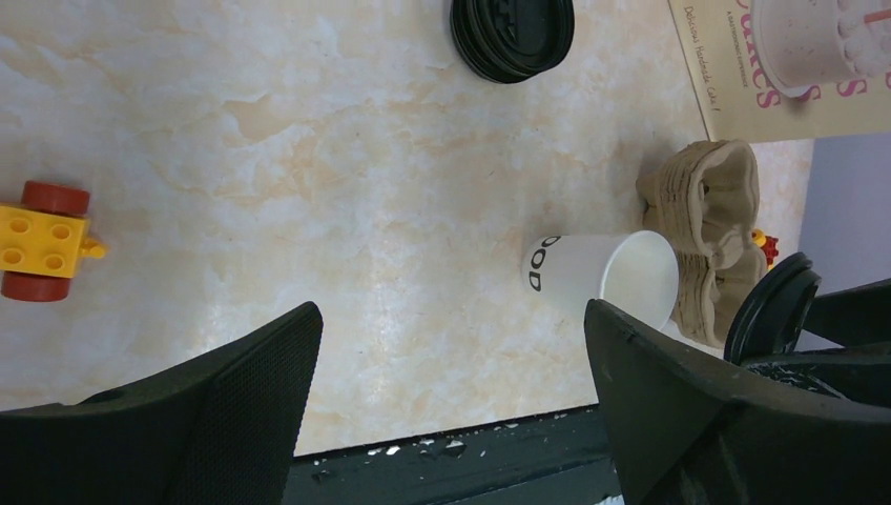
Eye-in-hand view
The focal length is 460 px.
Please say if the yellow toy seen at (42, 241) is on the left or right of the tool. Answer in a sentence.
I'd say left.
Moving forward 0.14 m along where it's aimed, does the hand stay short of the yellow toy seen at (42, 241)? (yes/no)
no
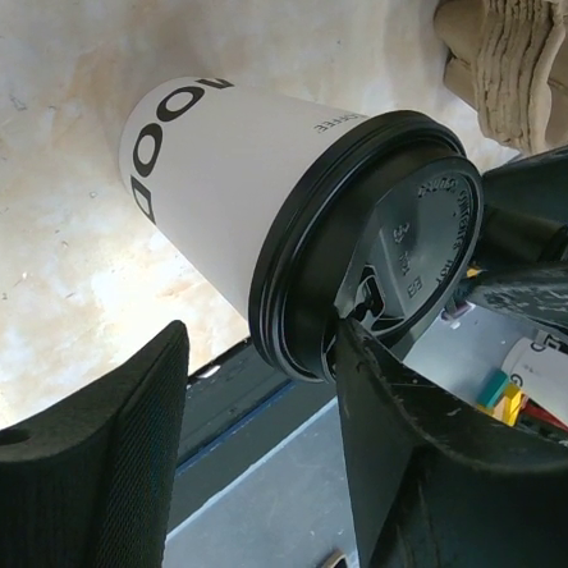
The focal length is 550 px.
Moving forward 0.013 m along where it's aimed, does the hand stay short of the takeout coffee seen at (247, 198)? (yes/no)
yes
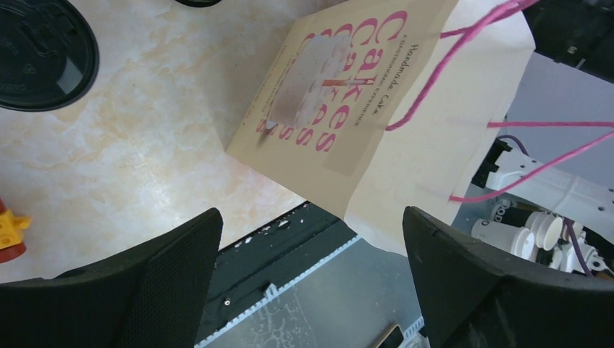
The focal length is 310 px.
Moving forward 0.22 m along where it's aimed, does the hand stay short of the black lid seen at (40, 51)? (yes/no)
no
